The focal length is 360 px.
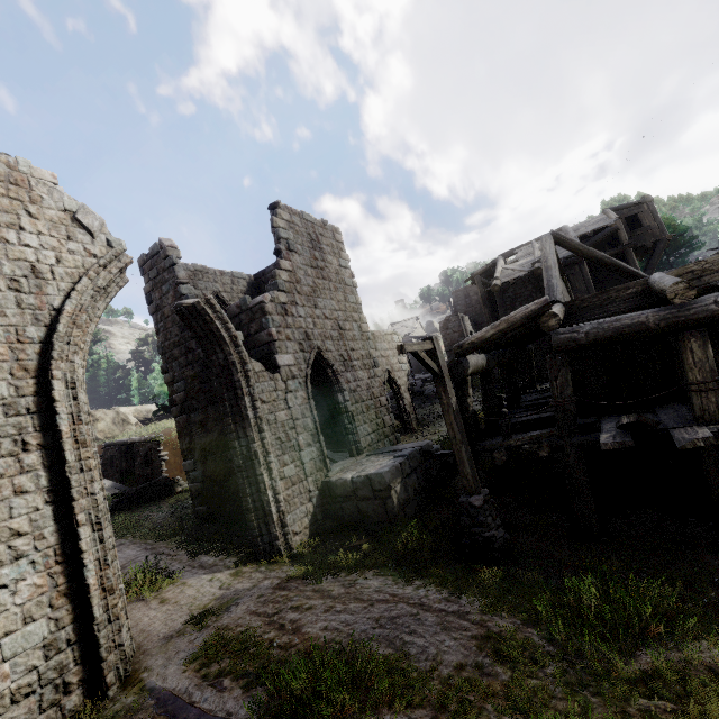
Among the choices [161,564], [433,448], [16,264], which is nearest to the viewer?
[16,264]

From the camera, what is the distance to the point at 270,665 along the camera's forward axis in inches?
195

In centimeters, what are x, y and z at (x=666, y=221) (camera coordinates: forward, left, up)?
(3575, -3056, 1369)

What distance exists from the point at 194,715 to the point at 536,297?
76.4ft

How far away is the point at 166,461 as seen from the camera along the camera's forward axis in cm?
1877

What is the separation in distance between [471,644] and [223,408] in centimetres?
707

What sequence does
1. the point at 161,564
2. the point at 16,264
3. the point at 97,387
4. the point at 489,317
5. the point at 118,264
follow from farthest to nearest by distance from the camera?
the point at 97,387, the point at 489,317, the point at 161,564, the point at 118,264, the point at 16,264

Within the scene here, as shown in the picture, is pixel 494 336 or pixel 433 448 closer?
pixel 494 336

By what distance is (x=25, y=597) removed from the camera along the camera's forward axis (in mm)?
5184

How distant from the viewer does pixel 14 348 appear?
19.2 ft

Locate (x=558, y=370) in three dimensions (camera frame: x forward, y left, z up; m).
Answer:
(7.83, -4.34, -0.23)

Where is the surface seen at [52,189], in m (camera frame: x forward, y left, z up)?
(7.00, 5.98, 3.31)

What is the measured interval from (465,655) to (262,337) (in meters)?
8.87

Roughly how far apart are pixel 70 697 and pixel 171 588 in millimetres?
3132

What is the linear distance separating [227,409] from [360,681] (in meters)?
6.27

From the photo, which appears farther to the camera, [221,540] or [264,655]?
[221,540]

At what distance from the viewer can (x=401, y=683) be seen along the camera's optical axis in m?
4.70

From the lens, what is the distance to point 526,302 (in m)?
22.4

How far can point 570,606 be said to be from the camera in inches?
221

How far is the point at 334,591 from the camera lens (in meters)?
7.05

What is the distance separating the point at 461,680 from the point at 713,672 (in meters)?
2.86

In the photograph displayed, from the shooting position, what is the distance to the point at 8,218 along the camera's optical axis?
20.7 feet

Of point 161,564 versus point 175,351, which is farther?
point 175,351
